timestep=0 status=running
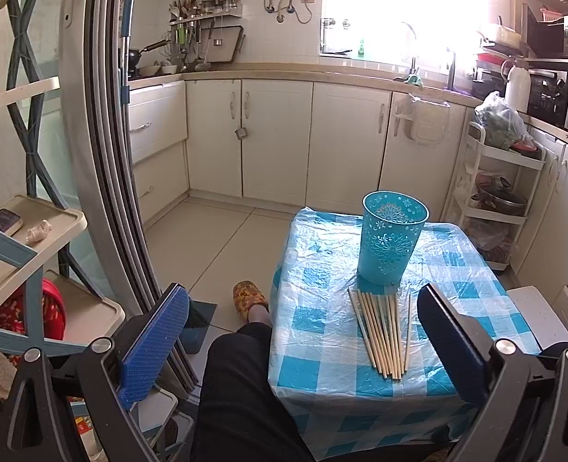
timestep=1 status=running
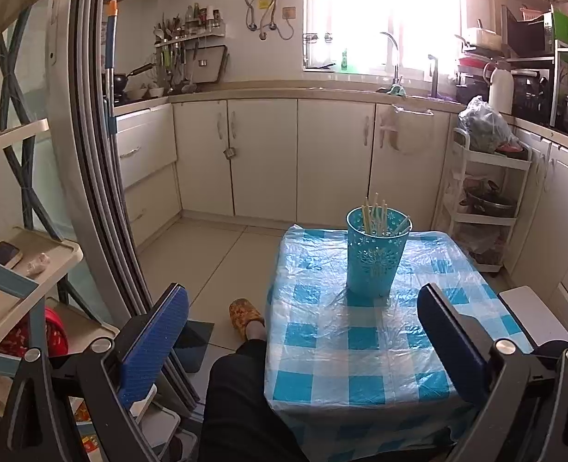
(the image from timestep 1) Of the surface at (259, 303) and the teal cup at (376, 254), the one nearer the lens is the teal cup at (376, 254).
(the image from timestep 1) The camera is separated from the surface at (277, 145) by 1363 mm.
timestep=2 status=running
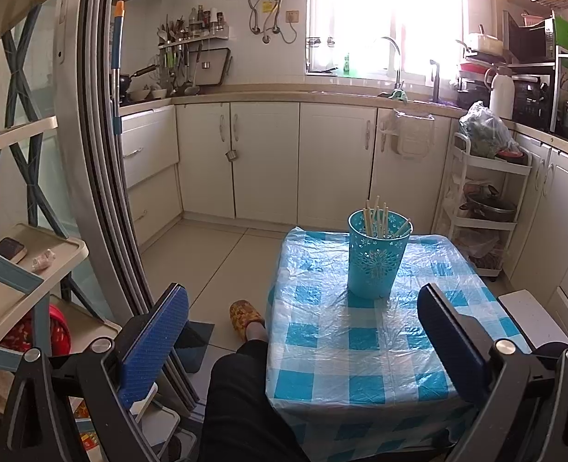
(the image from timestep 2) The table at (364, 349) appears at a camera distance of 449 mm.
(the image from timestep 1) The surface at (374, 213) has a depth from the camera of 578 mm.
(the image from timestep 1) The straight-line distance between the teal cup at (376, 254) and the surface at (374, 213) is 118 mm.
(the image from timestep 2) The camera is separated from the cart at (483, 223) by 1024 mm.
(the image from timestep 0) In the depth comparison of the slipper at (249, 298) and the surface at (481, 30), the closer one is the slipper at (249, 298).
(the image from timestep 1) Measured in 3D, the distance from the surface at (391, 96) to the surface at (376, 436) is 1250 mm.
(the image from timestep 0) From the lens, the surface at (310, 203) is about 1516 mm away.
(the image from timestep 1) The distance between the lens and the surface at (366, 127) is 1210 mm.
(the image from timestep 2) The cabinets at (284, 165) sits 1413 mm from the camera.
